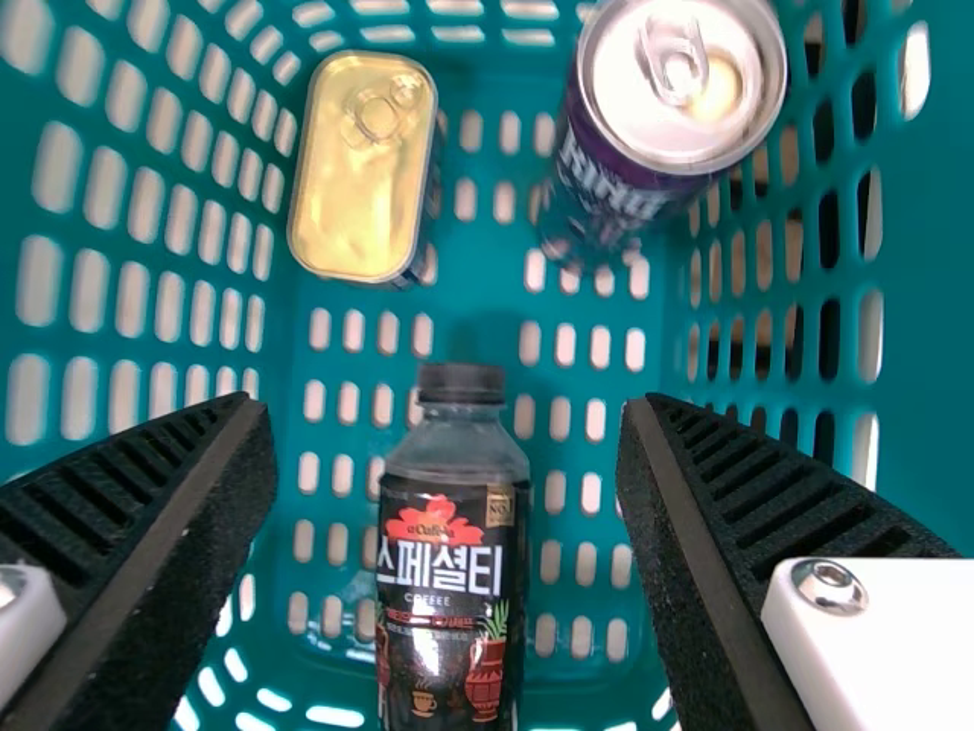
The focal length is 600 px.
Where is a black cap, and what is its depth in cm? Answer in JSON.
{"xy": [445, 381], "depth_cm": 25.1}
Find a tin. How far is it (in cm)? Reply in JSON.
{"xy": [367, 189], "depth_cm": 26.3}
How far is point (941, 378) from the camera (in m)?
0.14
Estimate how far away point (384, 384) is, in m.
0.31
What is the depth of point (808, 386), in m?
0.18
